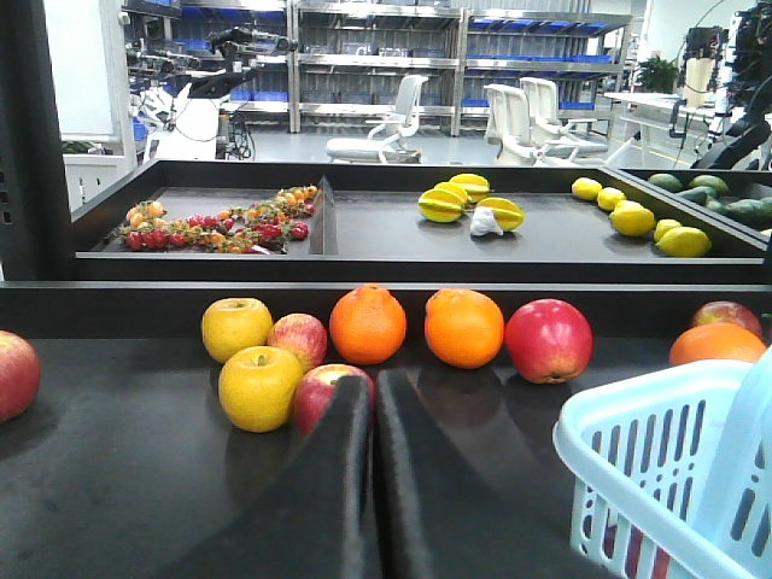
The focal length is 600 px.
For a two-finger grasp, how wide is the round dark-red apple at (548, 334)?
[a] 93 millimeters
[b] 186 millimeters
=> a
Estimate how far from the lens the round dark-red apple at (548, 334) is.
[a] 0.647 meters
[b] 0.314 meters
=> a
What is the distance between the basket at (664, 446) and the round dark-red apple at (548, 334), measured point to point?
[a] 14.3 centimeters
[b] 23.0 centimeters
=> b
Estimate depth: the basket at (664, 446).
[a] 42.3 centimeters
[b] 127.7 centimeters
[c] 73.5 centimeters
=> a
